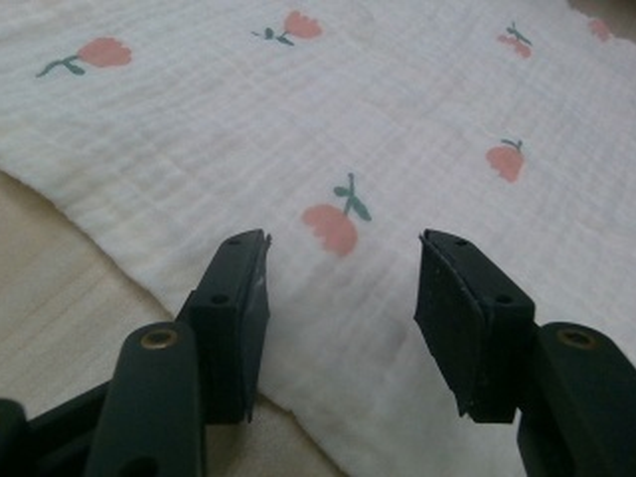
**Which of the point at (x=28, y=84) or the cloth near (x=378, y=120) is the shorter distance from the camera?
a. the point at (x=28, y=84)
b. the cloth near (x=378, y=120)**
a

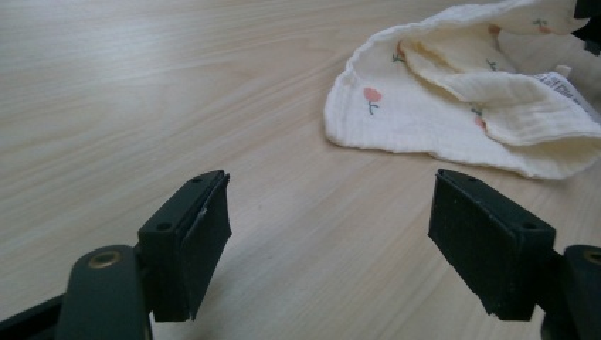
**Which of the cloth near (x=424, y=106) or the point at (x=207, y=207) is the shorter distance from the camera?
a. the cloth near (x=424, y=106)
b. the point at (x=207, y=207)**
b

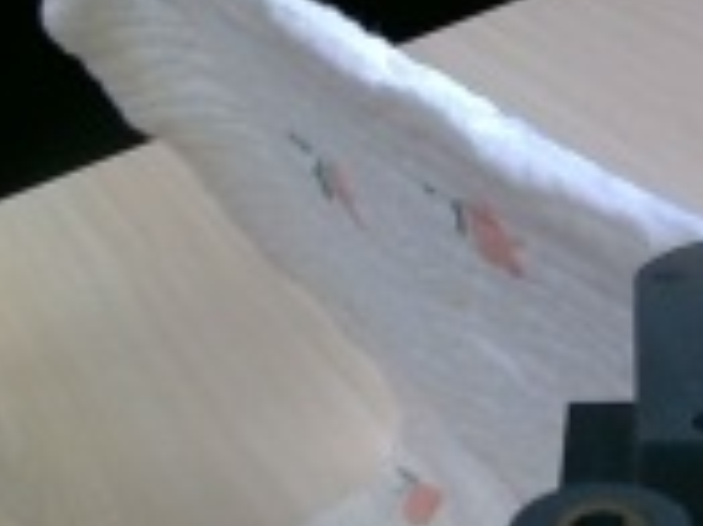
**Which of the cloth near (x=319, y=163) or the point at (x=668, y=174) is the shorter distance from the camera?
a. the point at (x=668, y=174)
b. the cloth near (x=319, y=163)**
b

